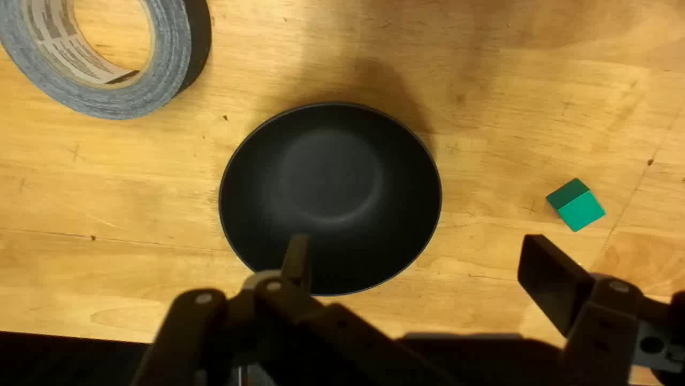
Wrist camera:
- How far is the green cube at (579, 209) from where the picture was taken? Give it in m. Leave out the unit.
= 0.361
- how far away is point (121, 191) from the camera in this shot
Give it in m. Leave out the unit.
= 0.371
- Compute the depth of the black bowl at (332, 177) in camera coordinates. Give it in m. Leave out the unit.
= 0.359
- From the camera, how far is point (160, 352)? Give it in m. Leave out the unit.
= 0.087
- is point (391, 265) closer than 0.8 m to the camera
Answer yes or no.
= yes
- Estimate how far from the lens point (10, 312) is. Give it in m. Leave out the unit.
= 0.445
